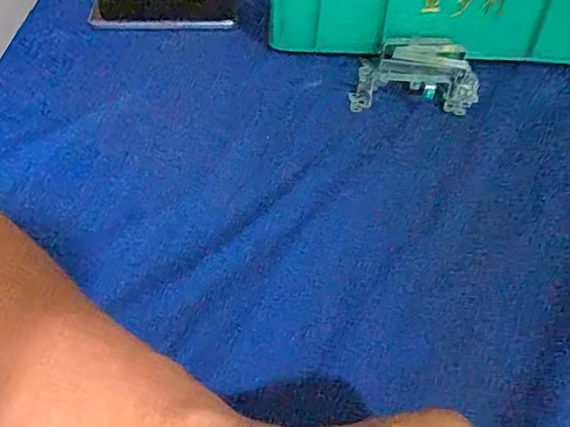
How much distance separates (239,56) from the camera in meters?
0.588

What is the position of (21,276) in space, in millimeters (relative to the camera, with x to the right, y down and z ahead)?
(-128, 31, 260)

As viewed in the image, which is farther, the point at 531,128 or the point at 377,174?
the point at 377,174

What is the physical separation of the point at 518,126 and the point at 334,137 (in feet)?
0.590

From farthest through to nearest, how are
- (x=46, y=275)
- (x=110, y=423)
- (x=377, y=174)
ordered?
(x=377, y=174) → (x=46, y=275) → (x=110, y=423)

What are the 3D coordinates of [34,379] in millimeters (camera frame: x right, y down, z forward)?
(-103, 68, 220)

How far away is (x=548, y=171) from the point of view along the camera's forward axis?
0.530m

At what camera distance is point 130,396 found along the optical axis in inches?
8.36

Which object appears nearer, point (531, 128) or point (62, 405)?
point (62, 405)

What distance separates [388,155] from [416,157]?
2.8cm

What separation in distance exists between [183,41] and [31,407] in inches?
18.62

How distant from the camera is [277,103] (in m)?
0.580

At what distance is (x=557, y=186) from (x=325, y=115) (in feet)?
0.795

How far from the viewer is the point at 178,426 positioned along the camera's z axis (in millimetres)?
201

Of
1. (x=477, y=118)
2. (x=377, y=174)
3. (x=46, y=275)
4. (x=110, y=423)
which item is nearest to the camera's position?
(x=110, y=423)

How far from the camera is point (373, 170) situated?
1.866ft

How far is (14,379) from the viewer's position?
0.221 m

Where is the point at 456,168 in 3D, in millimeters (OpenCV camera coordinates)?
(173, -46, 540)

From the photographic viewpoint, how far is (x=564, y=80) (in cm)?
53.3

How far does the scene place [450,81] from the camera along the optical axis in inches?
18.94

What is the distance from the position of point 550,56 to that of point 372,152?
206mm

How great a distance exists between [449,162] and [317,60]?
0.559 ft

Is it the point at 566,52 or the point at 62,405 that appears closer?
the point at 62,405
